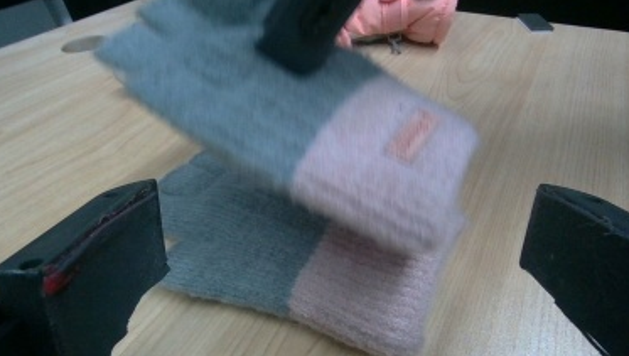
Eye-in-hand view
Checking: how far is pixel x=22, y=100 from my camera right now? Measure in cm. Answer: ~31.1 centimetres
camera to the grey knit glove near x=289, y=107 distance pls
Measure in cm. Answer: ~13.7 centimetres
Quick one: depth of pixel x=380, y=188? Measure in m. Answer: ~0.123 metres
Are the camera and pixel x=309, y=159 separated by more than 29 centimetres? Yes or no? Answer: no
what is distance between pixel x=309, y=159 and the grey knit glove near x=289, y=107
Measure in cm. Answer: ~2.4 centimetres
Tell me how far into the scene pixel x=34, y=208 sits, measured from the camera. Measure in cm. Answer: ~20.9 centimetres
